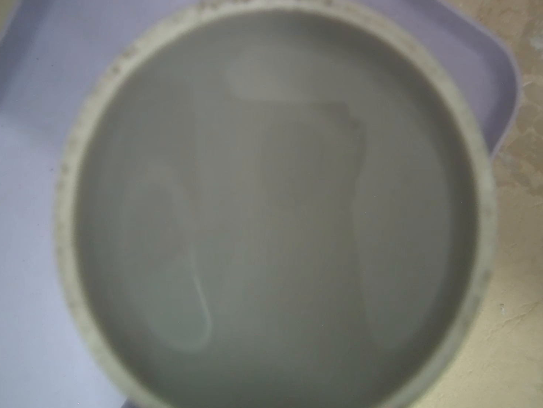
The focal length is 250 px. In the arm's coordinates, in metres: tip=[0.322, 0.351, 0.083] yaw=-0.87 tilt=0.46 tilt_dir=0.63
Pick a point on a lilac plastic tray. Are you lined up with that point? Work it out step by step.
Lilac plastic tray: pixel (20, 362)
Going straight down, the gripper lands at: (290, 272)
Gap right in the image ≈ -0.168 m
Gap up in the image ≈ -0.050 m
Image right, in the arm's axes = (cos(yaw), sin(yaw)) = (cos(-0.87), sin(-0.87)) = (0.645, -0.764)
Image up, in the arm's axes = (-sin(yaw), cos(yaw)) = (0.764, 0.645)
Move = gap right · image right + gap up · image up = -0.168 · (0.645, -0.764) + (-0.050) · (0.764, 0.645) = (-0.147, 0.096) m
Goal = tip + move = (0.322, 0.351) + (-0.147, 0.096) = (0.175, 0.447) m
Distance to move = √((-0.147)² + 0.096²) = 0.176 m
Lined up (within 0.02 m)? 0.176 ≥ 0.02, so no
